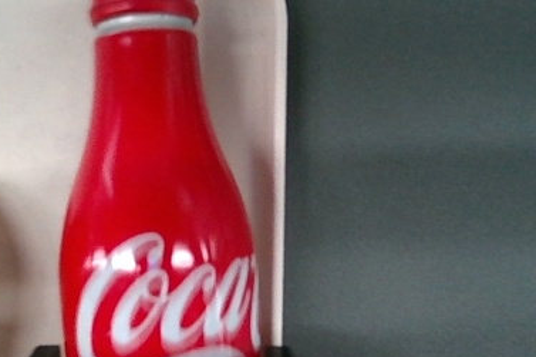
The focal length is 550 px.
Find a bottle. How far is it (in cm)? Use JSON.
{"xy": [159, 295], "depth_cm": 11.8}
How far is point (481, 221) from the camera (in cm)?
17.3
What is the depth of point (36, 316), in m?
0.180
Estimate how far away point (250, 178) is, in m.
0.172
